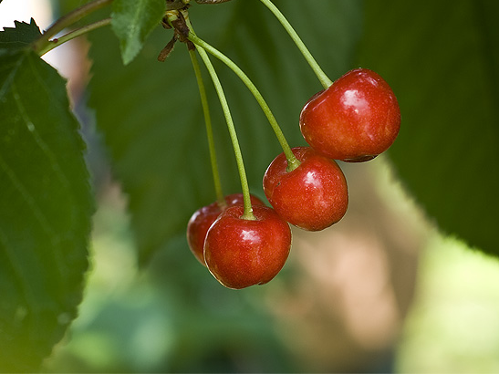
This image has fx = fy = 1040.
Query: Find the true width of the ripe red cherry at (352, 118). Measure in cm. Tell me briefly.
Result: The width of the ripe red cherry at (352, 118) is 2.0 cm.
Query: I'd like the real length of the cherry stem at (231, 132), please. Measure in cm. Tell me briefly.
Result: Measured along its longest side, the cherry stem at (231, 132) is about 4.5 cm.
